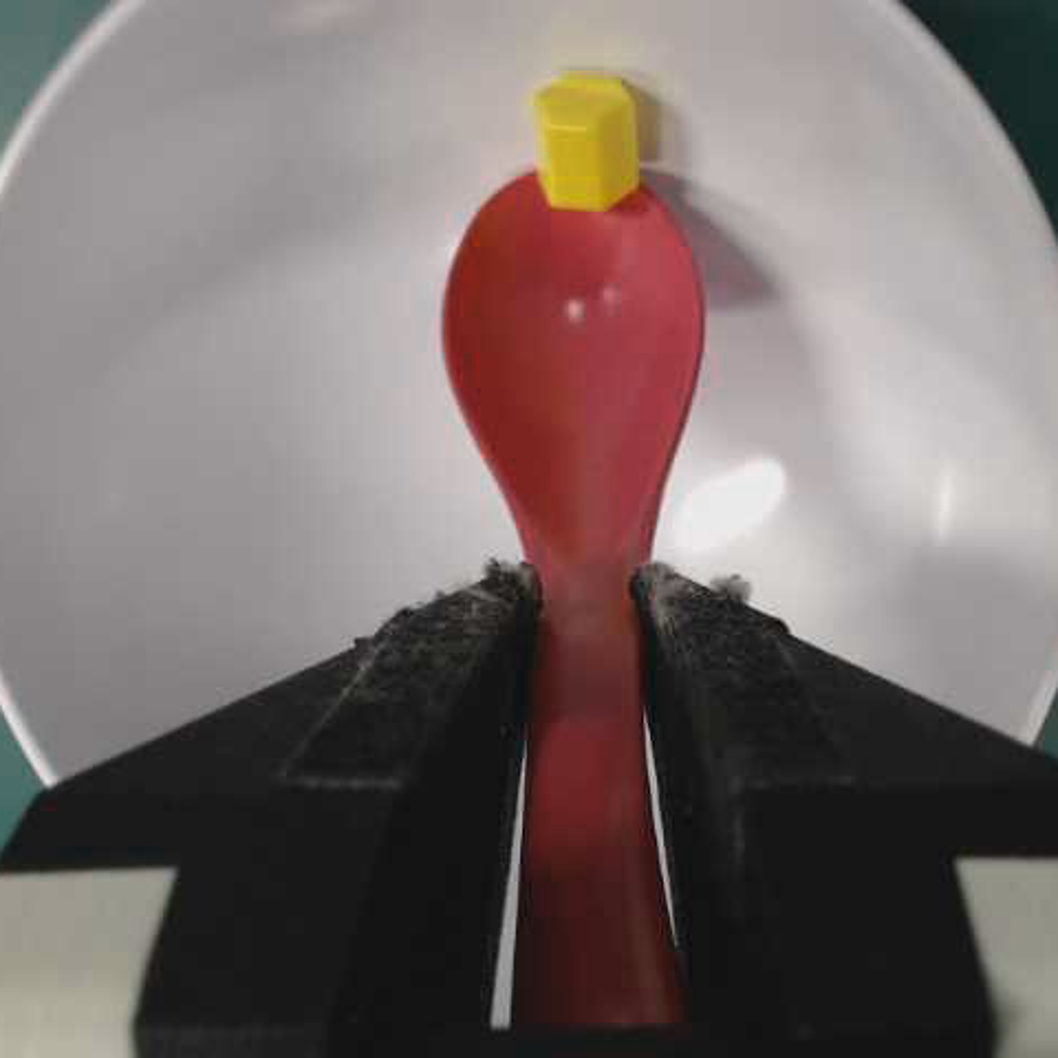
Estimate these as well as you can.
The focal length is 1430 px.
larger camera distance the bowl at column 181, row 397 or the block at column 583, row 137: bowl
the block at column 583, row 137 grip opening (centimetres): 1.3
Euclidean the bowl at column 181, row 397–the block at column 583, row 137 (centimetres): 7.8
